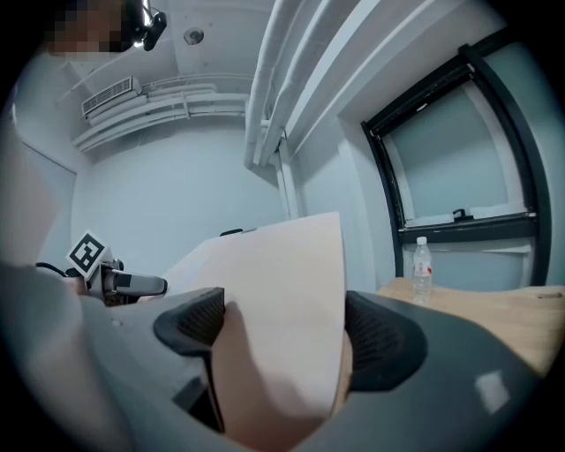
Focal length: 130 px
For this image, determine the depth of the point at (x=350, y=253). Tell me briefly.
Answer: From where the picture was taken, the point at (x=350, y=253) is about 91.0 centimetres away.
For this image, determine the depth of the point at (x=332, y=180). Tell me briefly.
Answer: From where the picture was taken, the point at (x=332, y=180) is about 99.5 centimetres away.
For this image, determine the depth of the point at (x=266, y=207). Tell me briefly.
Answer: From where the picture was taken, the point at (x=266, y=207) is about 172.7 centimetres away.
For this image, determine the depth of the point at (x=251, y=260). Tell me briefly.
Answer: From where the picture was taken, the point at (x=251, y=260) is about 12.0 centimetres away.
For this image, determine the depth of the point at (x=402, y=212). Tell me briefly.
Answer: From where the picture was taken, the point at (x=402, y=212) is about 74.2 centimetres away.
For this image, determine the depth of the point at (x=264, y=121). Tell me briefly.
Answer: From where the picture was taken, the point at (x=264, y=121) is about 126.5 centimetres away.
